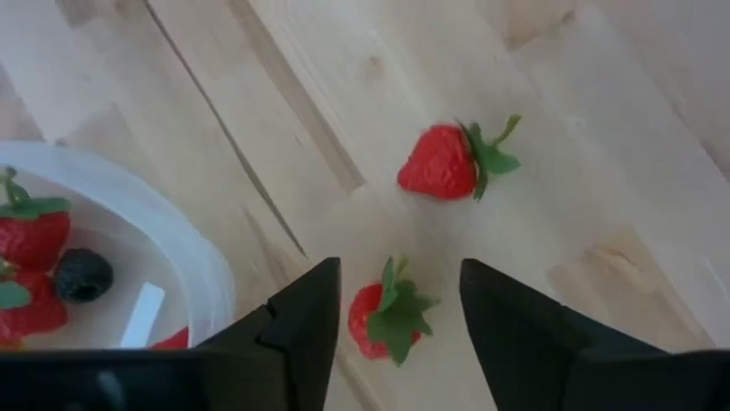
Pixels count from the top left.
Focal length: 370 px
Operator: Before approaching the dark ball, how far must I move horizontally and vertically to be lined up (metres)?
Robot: Left 0.140 m / down 0.030 m.
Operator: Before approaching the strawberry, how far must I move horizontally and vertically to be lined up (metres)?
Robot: Left 0.003 m / down 0.034 m.
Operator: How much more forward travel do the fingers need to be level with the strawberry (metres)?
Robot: 0.021 m.
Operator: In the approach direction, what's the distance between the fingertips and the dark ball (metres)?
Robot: 0.050 m.
